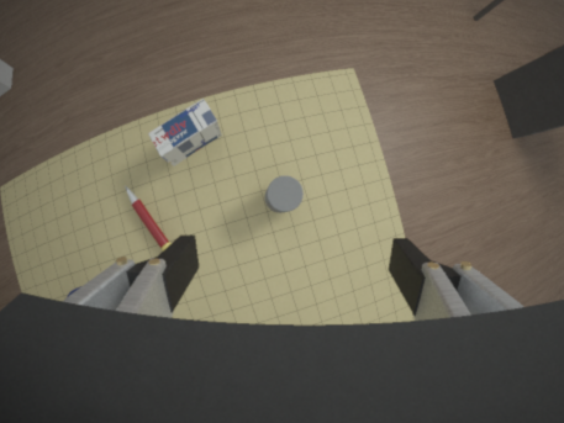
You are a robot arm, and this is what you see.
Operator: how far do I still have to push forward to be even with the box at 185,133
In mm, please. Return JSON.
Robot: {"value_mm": 261}
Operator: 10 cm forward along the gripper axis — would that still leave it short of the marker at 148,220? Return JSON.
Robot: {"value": true}
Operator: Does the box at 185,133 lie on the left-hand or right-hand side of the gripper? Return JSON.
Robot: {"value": "left"}
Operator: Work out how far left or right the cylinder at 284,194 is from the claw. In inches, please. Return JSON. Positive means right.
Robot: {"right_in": -0.6}
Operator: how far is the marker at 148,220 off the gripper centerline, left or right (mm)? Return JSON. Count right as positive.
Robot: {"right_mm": -225}
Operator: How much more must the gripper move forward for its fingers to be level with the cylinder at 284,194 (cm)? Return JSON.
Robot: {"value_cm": 25.9}
